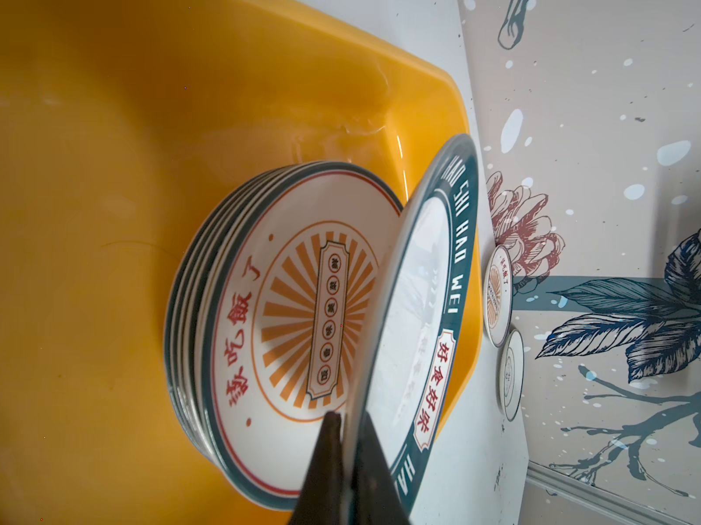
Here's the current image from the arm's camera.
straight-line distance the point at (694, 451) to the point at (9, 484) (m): 1.020
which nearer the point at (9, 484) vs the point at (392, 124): point at (9, 484)
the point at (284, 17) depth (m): 0.113
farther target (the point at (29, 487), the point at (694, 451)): point at (694, 451)
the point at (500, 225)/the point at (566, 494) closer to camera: point at (500, 225)
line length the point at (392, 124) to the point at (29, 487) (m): 0.304
